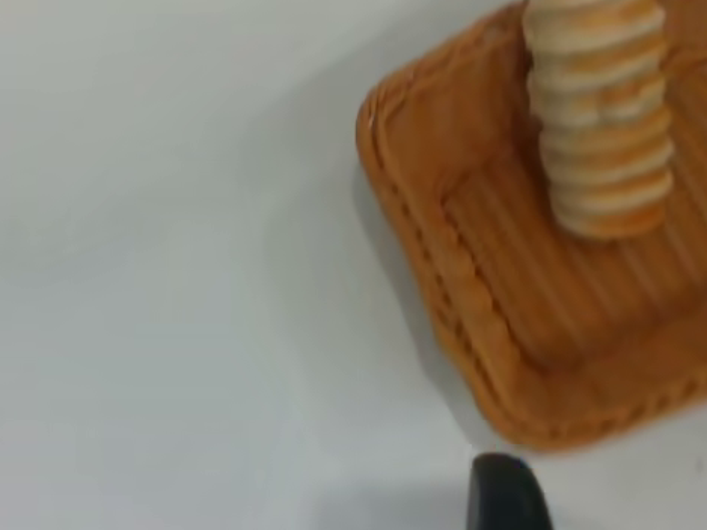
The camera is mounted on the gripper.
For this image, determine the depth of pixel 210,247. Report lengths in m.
around 0.494 m

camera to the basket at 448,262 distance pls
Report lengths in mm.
around 435 mm

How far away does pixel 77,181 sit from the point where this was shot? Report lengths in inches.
around 20.1 in

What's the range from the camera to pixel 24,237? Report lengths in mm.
around 502 mm

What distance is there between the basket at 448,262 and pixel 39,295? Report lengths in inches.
around 8.6 in

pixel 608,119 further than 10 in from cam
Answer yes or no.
yes

